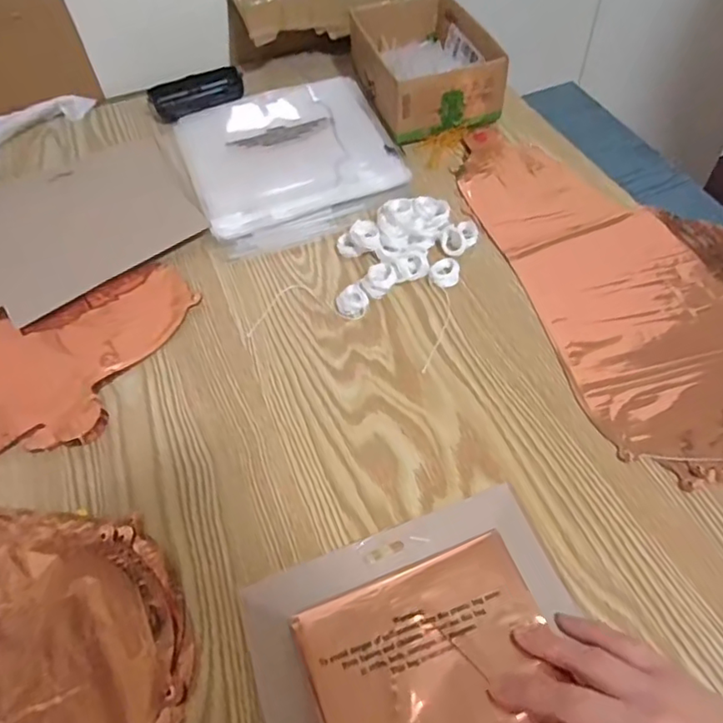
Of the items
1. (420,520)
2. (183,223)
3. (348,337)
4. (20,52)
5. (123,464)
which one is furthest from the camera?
(20,52)

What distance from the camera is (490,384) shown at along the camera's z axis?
0.46m

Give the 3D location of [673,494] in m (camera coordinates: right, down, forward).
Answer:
(0.212, 0.090, 0.396)

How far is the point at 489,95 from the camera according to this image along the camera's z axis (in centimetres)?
62.1

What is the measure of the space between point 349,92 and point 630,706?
0.65m

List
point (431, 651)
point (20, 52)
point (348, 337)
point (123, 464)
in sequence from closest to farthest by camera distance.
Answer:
point (431, 651)
point (123, 464)
point (348, 337)
point (20, 52)

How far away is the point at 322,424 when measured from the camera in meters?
0.45

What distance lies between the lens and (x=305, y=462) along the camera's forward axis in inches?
16.84

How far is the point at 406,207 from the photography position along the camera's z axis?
0.54m

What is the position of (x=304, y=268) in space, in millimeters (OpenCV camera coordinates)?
(-53, -87, 541)

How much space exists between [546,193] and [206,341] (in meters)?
0.36

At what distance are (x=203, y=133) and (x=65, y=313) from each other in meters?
0.27

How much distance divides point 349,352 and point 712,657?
0.31 m

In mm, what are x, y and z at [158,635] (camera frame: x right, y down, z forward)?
(-125, 169, 364)

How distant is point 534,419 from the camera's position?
0.44m

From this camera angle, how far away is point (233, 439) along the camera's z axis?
1.452 ft

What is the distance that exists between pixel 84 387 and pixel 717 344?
50.3 centimetres

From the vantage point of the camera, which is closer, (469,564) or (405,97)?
(469,564)

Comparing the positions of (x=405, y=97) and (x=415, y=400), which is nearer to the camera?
(x=415, y=400)

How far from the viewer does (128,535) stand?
400 millimetres

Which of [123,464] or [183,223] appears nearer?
[123,464]

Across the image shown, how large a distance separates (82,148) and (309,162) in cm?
27.8

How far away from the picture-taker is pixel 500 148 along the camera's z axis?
0.63 meters
